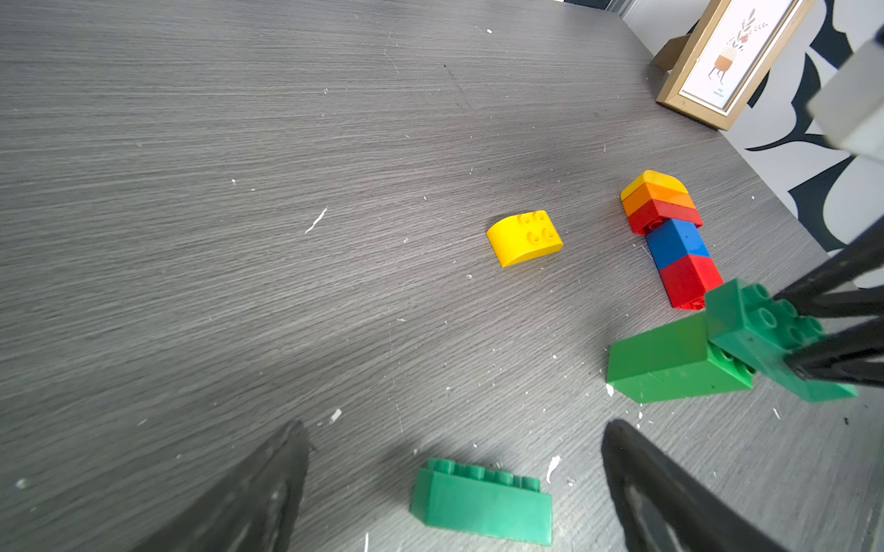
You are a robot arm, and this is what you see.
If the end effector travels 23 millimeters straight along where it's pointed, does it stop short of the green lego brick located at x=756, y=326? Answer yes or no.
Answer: Yes.
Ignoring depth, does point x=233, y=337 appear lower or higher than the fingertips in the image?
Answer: Higher.
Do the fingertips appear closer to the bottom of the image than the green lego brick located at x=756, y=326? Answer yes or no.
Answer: Yes.
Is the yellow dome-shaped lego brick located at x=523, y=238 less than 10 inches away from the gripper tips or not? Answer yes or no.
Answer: Yes.
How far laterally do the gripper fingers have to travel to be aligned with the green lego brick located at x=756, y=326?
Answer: Right by 5.7 inches.
